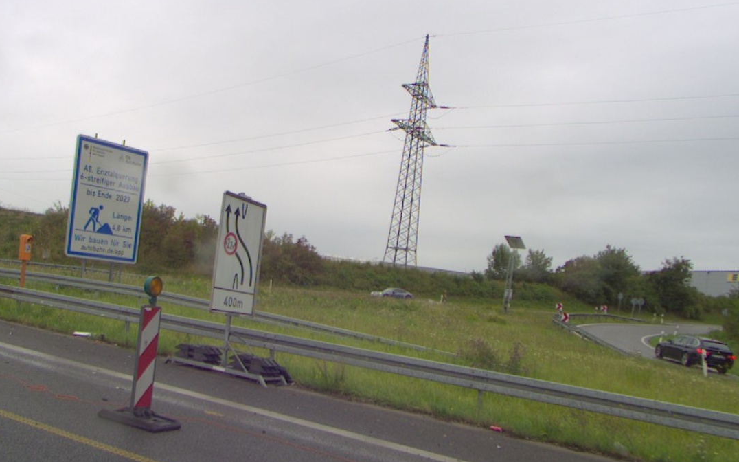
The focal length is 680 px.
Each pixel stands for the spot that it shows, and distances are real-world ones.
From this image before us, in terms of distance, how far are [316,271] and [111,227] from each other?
45424 millimetres

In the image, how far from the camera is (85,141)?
23.3 meters

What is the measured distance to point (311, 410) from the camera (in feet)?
29.6

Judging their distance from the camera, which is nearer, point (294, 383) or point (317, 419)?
point (317, 419)

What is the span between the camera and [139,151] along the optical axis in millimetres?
25070

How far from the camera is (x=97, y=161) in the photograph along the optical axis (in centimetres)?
2371

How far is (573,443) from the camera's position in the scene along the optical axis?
9437mm

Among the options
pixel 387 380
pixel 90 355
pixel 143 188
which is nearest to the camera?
pixel 90 355

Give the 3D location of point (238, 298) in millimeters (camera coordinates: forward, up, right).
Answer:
(11729, -1143, -2318)

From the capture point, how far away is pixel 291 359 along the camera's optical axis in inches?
513

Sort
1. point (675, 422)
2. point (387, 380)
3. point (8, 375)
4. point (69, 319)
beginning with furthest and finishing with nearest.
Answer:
1. point (69, 319)
2. point (387, 380)
3. point (675, 422)
4. point (8, 375)

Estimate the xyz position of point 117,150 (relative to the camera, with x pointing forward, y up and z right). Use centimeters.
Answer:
(2434, 289, -931)

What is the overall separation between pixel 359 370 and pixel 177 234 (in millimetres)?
52991

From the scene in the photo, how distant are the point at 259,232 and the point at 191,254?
53963mm

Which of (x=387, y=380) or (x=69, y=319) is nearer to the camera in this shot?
(x=387, y=380)

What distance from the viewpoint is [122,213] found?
24.6 m

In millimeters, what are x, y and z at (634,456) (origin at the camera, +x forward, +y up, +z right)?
(9226, -2871, 3461)

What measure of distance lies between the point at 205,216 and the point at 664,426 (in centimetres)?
5964

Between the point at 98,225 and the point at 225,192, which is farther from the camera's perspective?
the point at 98,225

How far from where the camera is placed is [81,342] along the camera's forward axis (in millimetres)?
12909

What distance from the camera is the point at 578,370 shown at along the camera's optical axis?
683 inches

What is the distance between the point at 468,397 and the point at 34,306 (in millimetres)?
11264

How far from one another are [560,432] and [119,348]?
825 centimetres
